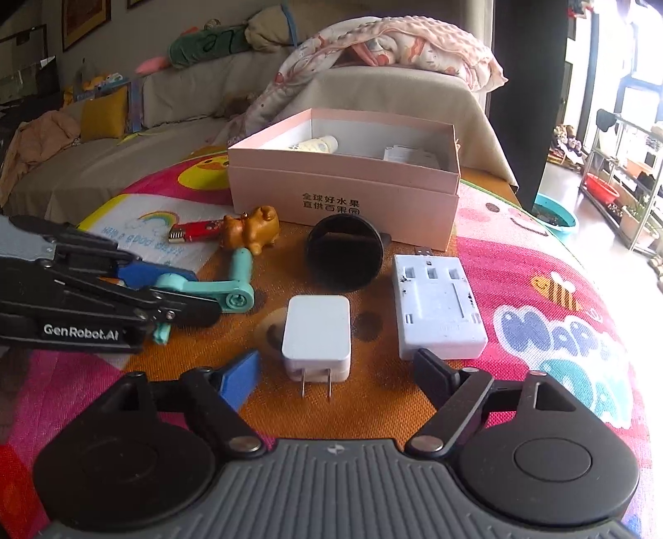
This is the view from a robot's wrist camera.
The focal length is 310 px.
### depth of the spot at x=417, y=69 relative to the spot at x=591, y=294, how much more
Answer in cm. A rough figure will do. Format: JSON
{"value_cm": 21}

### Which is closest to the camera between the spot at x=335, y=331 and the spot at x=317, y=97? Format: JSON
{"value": "spot at x=335, y=331"}

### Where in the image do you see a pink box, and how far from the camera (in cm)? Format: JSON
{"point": [343, 195], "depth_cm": 24}

